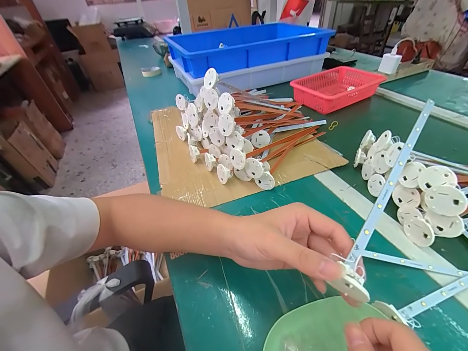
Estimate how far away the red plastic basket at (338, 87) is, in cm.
65.3
